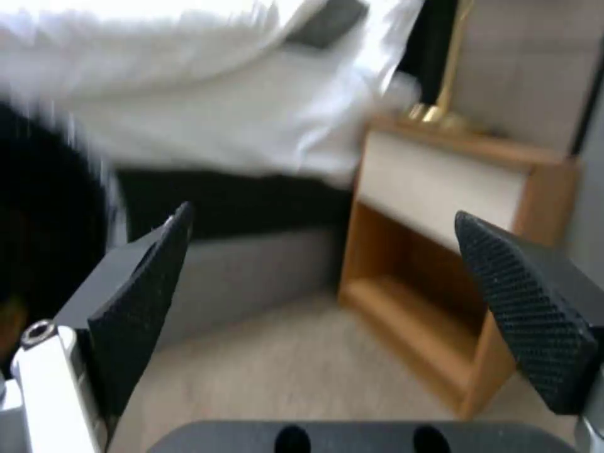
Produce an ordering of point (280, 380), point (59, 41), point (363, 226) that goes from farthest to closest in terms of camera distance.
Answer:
point (363, 226) > point (280, 380) > point (59, 41)

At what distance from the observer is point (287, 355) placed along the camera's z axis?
69.2 centimetres

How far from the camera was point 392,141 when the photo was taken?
28.26 inches

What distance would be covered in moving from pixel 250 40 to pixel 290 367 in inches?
19.98

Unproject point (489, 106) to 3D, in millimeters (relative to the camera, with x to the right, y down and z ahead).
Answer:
(505, -245, 825)

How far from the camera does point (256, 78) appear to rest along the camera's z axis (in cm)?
62.5

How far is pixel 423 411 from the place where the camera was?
64.2cm

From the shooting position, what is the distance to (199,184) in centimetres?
62.4

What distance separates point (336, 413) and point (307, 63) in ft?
1.857

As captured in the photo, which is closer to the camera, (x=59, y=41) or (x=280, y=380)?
(x=59, y=41)

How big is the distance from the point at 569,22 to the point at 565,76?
0.285 feet

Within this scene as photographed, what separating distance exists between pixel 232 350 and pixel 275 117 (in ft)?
1.291

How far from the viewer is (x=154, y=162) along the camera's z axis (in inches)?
21.88

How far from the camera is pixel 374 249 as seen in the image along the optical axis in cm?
91.6

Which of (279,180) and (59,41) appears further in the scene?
(279,180)

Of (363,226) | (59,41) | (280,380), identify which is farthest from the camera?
(363,226)

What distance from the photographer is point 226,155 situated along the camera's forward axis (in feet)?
2.060

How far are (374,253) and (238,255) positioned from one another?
1.380 ft

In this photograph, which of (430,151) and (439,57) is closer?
(430,151)

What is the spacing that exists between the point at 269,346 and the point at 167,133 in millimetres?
403

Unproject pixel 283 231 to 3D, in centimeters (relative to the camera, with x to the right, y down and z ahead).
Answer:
(-5.0, 0.9, 79.1)

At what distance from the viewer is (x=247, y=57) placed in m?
0.587

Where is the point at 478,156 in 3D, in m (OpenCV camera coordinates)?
(0.326, -0.097, 0.565)
